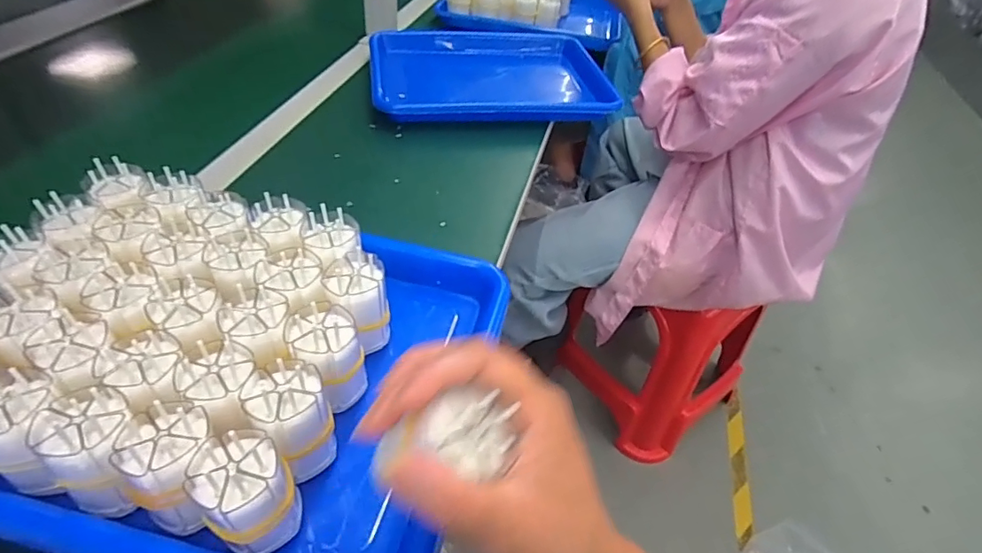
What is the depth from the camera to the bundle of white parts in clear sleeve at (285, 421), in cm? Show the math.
Edge pixels: (270, 373), (321, 472)
Real size across the view: about 6.0 cm
Apparent size = sqrt((321 - 270)^2 + (472 - 373)^2) = 111 px
Focal length: about 530 px
Depth = focal length * real size / apparent size = 530 * 6.0 / 111 = 28.6 cm
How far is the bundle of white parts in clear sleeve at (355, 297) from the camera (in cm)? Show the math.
Edge pixels: (331, 264), (386, 344)
Real size across the view: about 6.5 cm
Apparent size = sqrt((386 - 331)^2 + (344 - 264)^2) = 97 px
Depth = focal length * real size / apparent size = 530 * 6.5 / 97 = 35.5 cm
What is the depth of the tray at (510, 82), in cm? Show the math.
Edge pixels: (369, 75), (607, 77)
Real size across the view: about 35.2 cm
Apparent size = sqrt((607 - 369)^2 + (77 - 75)^2) = 238 px
Depth = focal length * real size / apparent size = 530 * 35.2 / 238 = 78.4 cm
